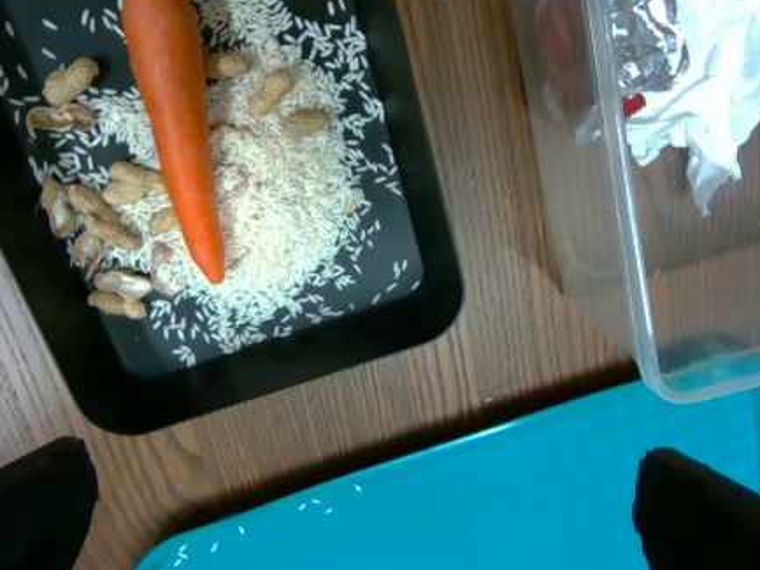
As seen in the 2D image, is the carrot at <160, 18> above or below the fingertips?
above
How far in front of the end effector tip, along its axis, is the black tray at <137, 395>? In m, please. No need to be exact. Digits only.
0.16
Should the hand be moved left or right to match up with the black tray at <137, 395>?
left
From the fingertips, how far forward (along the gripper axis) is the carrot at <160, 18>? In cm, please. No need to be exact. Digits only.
18
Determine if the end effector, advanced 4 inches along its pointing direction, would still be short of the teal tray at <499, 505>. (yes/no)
yes
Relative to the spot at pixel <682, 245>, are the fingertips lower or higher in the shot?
lower
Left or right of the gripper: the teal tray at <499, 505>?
right
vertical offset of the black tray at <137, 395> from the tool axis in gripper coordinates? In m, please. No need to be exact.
down by 0.11
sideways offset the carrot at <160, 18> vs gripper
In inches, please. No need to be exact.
left by 3
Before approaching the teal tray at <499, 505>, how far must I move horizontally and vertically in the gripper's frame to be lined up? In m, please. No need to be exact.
right by 0.08, down by 0.22
